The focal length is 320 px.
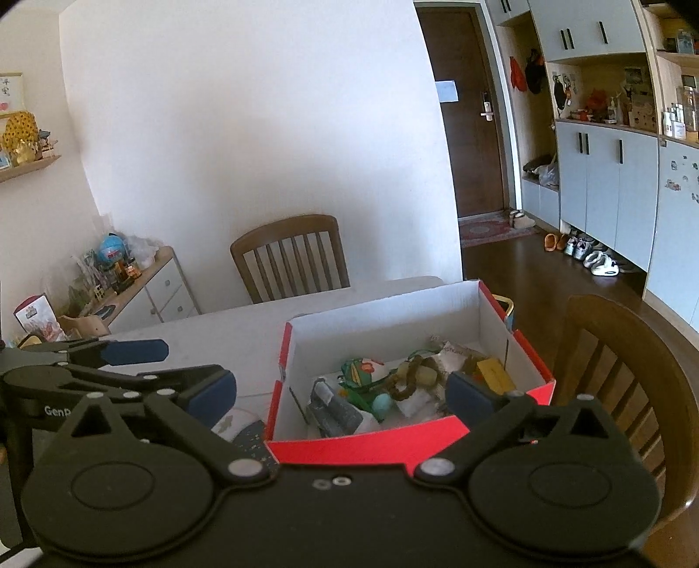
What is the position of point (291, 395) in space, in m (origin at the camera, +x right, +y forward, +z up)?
(-0.062, 0.383, -0.120)

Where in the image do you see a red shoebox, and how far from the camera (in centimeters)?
(371, 446), 27.1 centimeters

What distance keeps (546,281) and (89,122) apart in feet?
9.169

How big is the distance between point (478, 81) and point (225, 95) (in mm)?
2451

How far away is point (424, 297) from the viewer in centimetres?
44.1

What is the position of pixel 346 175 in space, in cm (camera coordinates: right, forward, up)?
(1.7, 126.5, 49.6)

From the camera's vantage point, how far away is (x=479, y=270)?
2.166 metres

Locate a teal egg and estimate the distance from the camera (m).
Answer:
(381, 404), 0.380 m

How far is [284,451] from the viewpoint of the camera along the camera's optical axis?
0.910 feet

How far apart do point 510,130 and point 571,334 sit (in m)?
2.700

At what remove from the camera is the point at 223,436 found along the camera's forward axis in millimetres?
429

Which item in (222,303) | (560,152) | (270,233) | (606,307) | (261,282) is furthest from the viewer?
(560,152)

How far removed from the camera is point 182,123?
43.68 inches

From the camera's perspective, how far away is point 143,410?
0.074 m

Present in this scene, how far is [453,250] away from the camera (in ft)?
4.729

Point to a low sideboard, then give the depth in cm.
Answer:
(144, 288), 111.2 cm

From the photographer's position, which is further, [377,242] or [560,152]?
[560,152]

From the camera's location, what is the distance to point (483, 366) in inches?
15.27

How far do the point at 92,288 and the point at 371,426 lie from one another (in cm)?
130.1

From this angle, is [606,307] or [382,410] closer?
[382,410]
